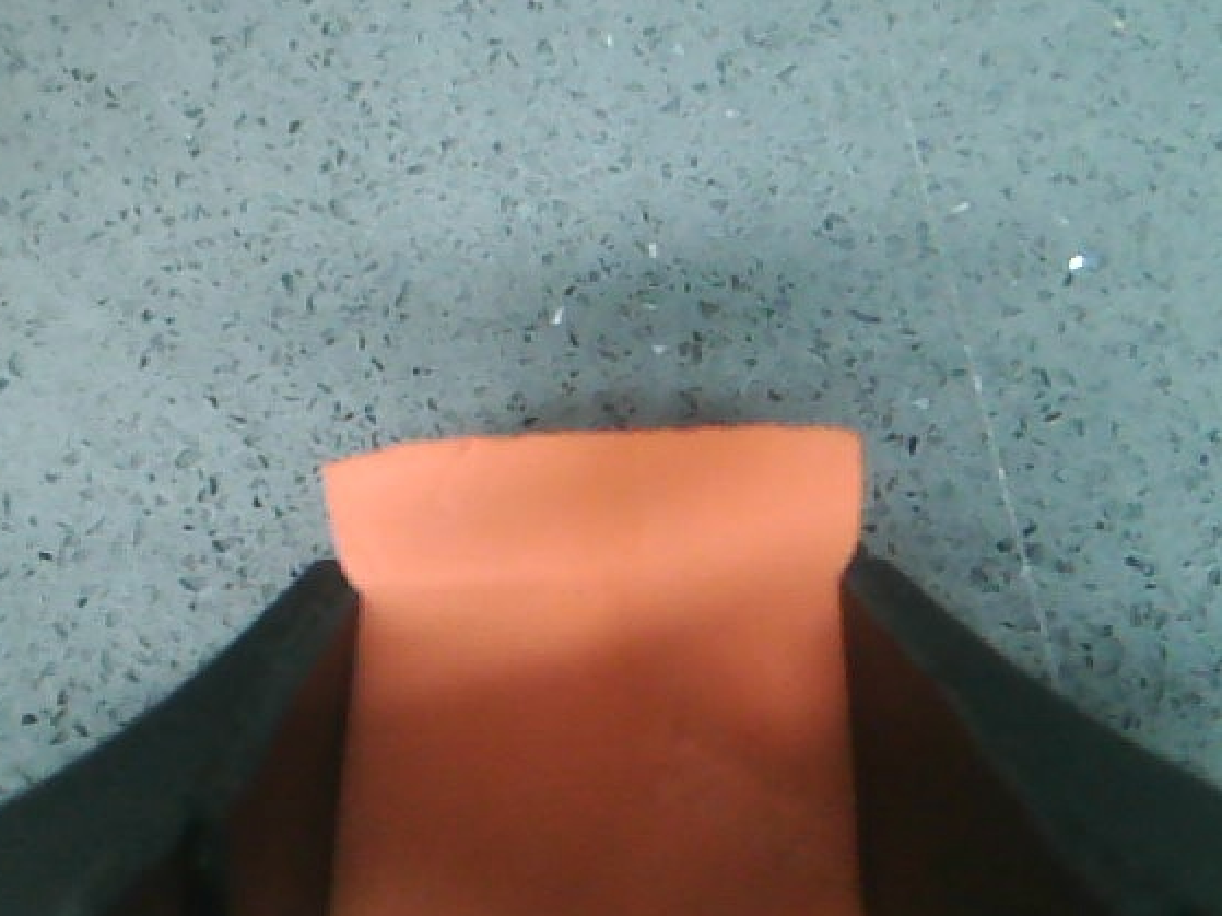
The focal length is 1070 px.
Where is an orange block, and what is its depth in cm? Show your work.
Pixel: (600, 740)
Edge pixels: (355, 695), (844, 691)
Apparent size = √((844 − 355)² + (695 − 691)²) = 489 px
Actual size ≈ 5.0 cm
Depth = focal length × actual size ÷ apparent size = 1070 × 5.0 ÷ 489 = 10.9 cm
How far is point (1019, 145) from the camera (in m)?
0.195
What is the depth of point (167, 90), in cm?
18.8
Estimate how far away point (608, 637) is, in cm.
10.8
